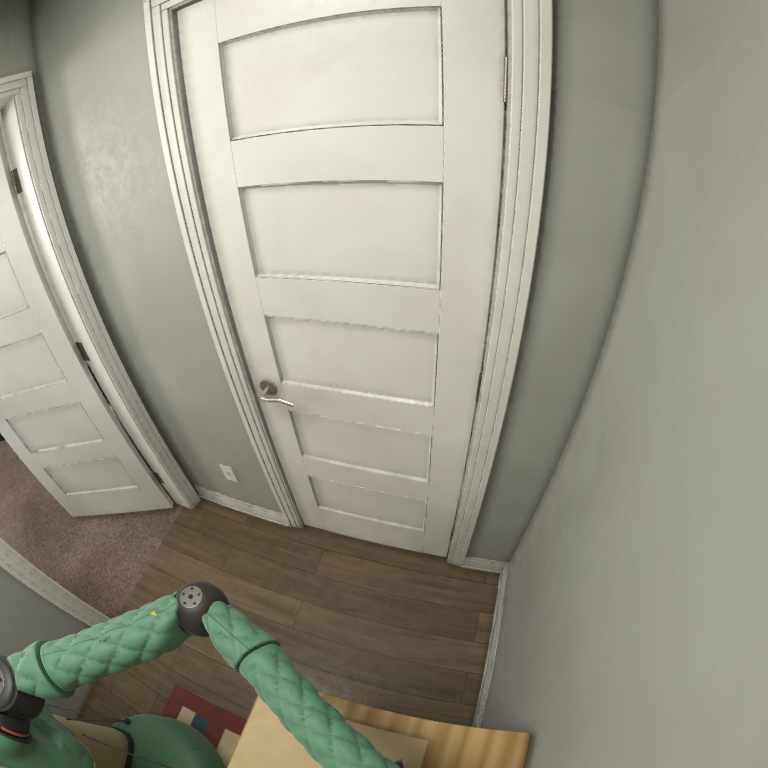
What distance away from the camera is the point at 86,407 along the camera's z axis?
1.37 metres

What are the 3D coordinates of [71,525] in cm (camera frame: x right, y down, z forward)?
(-188.4, 85.3, 175.0)

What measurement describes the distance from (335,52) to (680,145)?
2.079ft

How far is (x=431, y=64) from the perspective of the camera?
554 mm

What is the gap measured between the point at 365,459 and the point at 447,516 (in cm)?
40.1

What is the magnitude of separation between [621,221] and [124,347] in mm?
1645

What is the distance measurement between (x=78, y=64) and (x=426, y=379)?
138.6 centimetres

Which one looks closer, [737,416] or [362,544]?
[737,416]

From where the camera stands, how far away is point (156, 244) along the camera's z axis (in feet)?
3.15

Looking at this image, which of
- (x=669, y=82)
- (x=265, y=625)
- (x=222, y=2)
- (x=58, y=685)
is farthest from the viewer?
(x=265, y=625)

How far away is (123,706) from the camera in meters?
1.04

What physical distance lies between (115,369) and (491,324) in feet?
4.53

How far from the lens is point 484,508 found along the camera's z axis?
132.2 centimetres

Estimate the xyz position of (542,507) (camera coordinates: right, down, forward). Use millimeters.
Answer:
(515, 401, 1171)

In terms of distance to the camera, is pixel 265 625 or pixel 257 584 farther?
pixel 257 584

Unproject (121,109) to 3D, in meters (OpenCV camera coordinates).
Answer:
(-0.688, -0.719, 0.694)

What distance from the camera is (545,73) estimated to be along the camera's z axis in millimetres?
484

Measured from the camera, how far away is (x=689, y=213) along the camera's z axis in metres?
0.40

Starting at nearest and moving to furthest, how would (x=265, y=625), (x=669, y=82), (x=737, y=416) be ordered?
(x=737, y=416)
(x=669, y=82)
(x=265, y=625)

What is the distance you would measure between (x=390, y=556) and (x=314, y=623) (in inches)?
18.42

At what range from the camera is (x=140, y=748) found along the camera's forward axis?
792mm

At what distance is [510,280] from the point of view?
76.8 cm

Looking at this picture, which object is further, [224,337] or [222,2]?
[224,337]
